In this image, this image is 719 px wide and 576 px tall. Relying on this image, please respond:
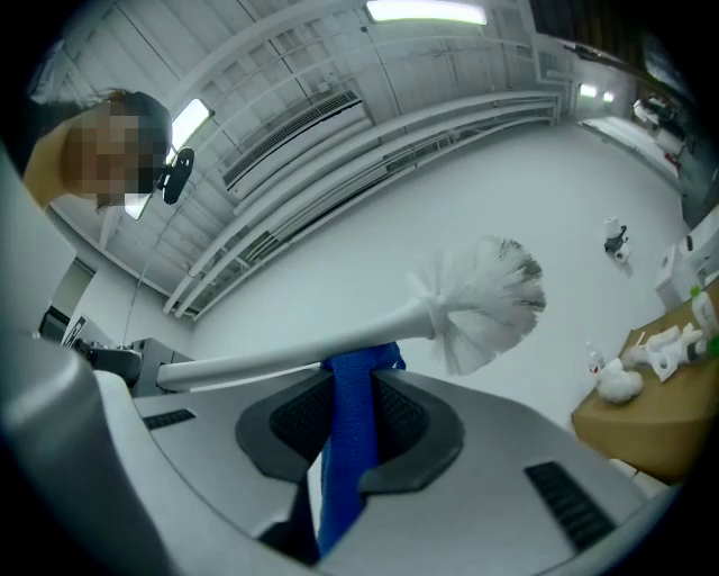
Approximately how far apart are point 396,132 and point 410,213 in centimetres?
93.3

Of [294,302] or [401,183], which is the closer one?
[294,302]

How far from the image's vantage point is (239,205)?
1.20m

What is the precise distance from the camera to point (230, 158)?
42.47 inches

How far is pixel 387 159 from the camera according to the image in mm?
1294

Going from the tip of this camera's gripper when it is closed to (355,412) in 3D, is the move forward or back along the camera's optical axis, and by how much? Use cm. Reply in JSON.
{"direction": "back", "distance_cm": 2.3}

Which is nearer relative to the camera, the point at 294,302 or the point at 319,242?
the point at 294,302

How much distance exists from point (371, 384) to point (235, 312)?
1.90 meters

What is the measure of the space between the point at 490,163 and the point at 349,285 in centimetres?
162.6

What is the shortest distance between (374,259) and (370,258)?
0.119 feet

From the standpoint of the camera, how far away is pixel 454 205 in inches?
40.39

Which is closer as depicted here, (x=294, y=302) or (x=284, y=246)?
(x=294, y=302)

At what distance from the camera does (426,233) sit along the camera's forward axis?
1.01 meters

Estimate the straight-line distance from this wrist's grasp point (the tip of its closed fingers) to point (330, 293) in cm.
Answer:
100.3

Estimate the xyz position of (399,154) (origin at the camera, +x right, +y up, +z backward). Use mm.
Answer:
(381, 1150, -1282)

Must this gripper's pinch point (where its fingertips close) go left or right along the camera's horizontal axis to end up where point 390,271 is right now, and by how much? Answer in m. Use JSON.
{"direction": "right", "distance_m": 0.205}

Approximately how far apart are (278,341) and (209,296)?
1.93 meters

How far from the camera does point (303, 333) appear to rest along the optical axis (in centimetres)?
102.5

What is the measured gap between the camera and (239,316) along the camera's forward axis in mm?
1432

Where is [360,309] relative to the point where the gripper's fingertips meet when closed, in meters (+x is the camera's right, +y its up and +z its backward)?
(0.025, -0.098, -0.836)

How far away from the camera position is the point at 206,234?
4.822 feet

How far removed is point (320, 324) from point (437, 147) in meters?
1.90

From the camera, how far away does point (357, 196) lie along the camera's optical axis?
137.4 cm

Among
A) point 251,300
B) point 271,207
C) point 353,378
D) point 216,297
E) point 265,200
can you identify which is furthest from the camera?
point 216,297

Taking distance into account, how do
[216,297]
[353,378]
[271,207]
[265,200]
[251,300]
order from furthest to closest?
1. [216,297]
2. [251,300]
3. [271,207]
4. [265,200]
5. [353,378]

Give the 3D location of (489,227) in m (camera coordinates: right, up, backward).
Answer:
(0.788, 0.329, -0.833)

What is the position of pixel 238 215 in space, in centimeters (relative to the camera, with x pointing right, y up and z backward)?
(-101.9, 58.4, -123.3)
